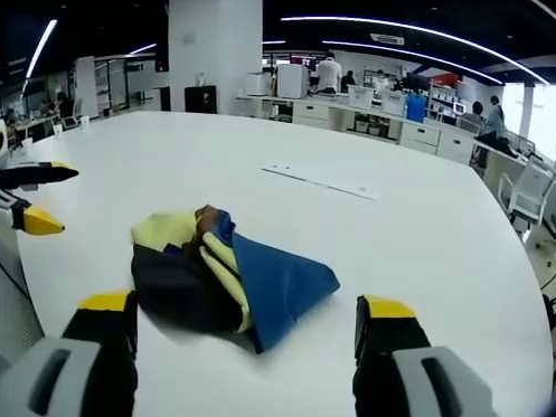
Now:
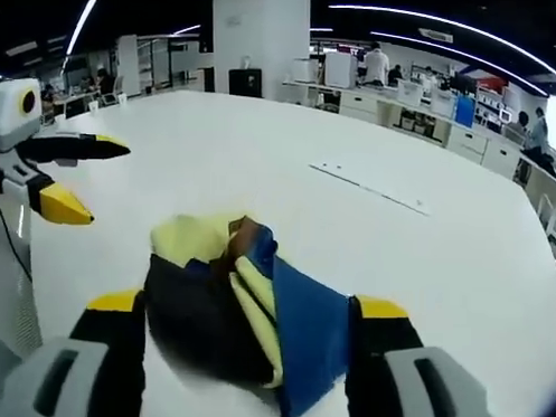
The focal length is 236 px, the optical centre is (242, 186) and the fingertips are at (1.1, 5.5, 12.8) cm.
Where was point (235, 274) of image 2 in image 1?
[204, 247]
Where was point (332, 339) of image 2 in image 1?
[285, 281]
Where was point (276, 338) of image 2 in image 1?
[241, 286]
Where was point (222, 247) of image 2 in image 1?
[191, 233]
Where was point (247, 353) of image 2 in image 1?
[221, 308]
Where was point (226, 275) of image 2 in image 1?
[197, 250]
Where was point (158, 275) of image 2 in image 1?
[141, 260]
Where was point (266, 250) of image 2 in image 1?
[226, 228]
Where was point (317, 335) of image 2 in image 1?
[272, 281]
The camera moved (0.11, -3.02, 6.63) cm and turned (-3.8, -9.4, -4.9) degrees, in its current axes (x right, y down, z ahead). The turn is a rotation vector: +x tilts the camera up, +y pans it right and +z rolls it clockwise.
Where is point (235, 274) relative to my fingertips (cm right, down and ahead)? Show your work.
In image 1: (204, 247)
Lens distortion: small
Without the rotation = (204, 247) rotated by (3.8, 9.4, 4.9) degrees = (239, 228)
Shift in y = 228 - 274 = -46 px
Pixels from centre = 228 - 186 = 42 px
Depth = (focal length * move down - pixels from centre * move ahead) / shift = (236 * (-3.02) - 42 * 6.63) / (-46) = (-712.72 - 278.46) / (-46) = -991.18 / (-46) = 21.5 cm
Right of the camera ~ -0.7 cm
Down from the camera ~ 8.4 cm
Offset = (right, down, depth) - fingertips = (-0.7, 8.4, 21.5) - (1.1, 5.5, 12.8) = (-1.8, 2.9, 8.7) cm
Between the fingers? no
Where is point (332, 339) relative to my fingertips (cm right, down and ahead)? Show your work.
In image 1: (285, 281)
Lens distortion: too large to triangulate
Estimated depth ~ 13.7 cm
Right of the camera ~ 6.6 cm
Down from the camera ~ 11.1 cm
Offset = (right, down, depth) - fingertips = (6.6, 11.1, 13.7) - (1.1, 5.5, 12.8) = (5.5, 5.6, 0.9) cm
Between the fingers? no
